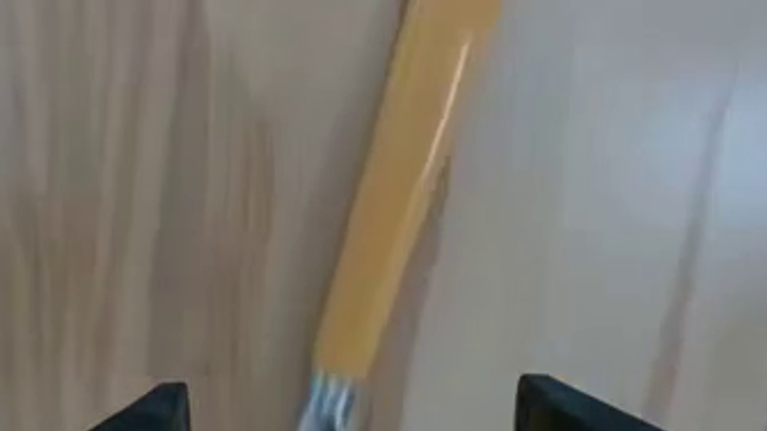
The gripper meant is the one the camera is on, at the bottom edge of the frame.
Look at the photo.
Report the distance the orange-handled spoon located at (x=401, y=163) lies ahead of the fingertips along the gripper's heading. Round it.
Around 7 cm.
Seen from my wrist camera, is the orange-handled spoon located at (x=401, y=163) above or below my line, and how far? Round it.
Up 2 cm.
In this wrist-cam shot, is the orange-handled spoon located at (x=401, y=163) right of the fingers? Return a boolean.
True
